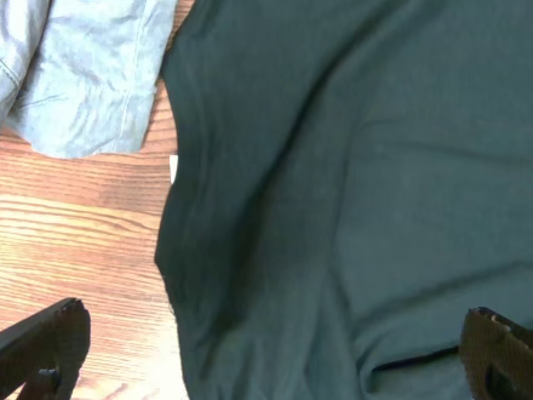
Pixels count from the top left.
Prompt: gripper has to go left to reach the garment seen at (417, 103)? Reply YES or NO.
Response: NO

Prompt: How far forward is the garment seen at (417, 103), measured from the fingertips along where the gripper points? Tell me briefly.
Response: To be level with the garment seen at (417, 103), the gripper must still advance 9.9 inches.

